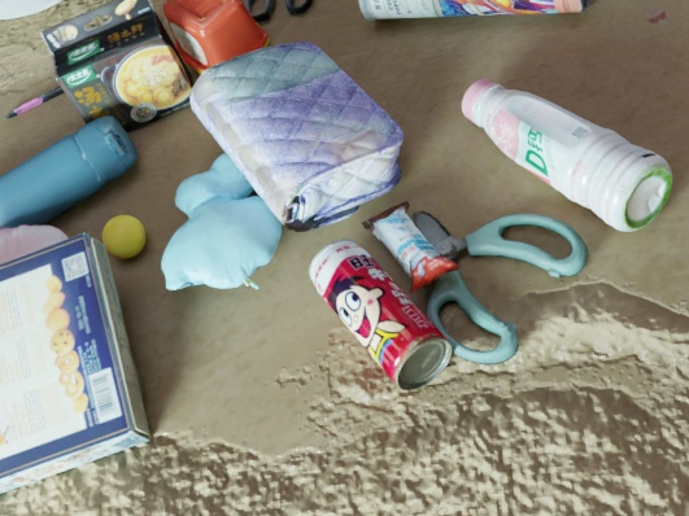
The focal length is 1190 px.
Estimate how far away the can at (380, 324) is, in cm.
95.9
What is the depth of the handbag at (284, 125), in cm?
108.4
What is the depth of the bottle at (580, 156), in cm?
100.0
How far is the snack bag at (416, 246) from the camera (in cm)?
98.9
